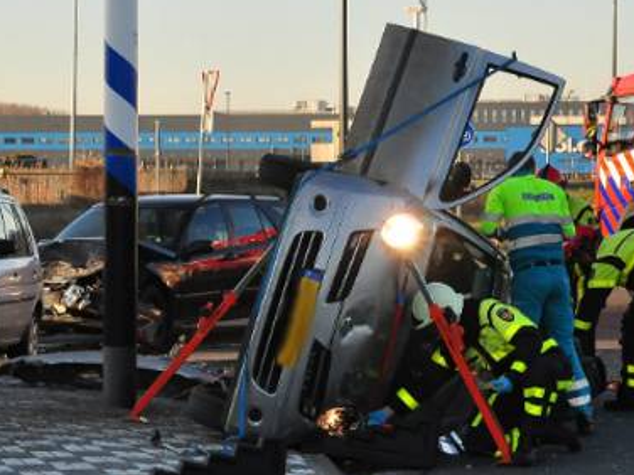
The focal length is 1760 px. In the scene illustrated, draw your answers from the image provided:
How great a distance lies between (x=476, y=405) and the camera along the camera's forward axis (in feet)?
32.1

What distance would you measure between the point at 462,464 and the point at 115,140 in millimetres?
3232

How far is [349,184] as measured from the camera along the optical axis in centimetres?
987

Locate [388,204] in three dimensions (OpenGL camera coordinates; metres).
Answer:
(0.40, 0.19, -9.89)

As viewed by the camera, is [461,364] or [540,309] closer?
[461,364]

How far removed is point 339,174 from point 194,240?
7.48 metres

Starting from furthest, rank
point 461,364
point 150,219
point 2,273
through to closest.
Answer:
point 150,219 > point 2,273 > point 461,364

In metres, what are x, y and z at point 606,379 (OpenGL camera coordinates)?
(2.20, -1.08, -13.33)

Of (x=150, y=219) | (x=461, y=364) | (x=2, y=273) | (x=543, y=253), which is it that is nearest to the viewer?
(x=461, y=364)

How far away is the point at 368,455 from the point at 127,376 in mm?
2267

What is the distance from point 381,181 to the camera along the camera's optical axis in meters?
10.2

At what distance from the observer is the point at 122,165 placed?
1129 centimetres

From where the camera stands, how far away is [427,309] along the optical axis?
1014 cm

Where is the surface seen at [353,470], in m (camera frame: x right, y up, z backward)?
(0.20, -1.27, -9.55)

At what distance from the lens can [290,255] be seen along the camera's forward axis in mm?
9761

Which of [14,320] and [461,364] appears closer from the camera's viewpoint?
[461,364]

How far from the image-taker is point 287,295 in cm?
971

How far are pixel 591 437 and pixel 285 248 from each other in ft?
8.36

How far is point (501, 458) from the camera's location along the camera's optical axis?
9730 mm

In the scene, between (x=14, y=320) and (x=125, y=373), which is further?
(x=14, y=320)

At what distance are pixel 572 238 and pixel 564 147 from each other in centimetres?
2266

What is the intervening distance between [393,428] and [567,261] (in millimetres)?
3853

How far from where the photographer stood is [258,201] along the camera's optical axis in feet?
58.1
